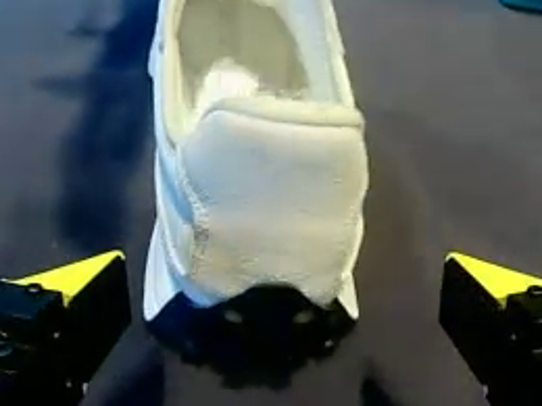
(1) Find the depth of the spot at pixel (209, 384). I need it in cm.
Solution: approx. 17.4 cm
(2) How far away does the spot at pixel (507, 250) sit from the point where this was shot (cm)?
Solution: approx. 21.9 cm
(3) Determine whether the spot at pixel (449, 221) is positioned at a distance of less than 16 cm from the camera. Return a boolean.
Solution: false
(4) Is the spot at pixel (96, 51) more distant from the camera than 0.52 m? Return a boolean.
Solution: false
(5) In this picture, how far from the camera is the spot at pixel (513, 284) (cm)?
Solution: approx. 9.1 cm
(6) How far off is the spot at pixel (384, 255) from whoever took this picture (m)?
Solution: approx. 0.216 m
